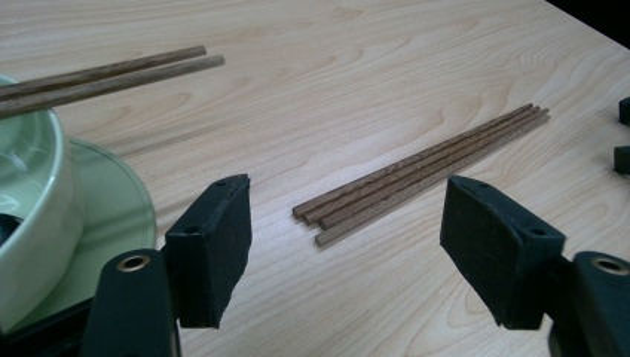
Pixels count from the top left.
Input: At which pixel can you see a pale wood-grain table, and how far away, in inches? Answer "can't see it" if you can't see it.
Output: (357,51), 12.2 inches
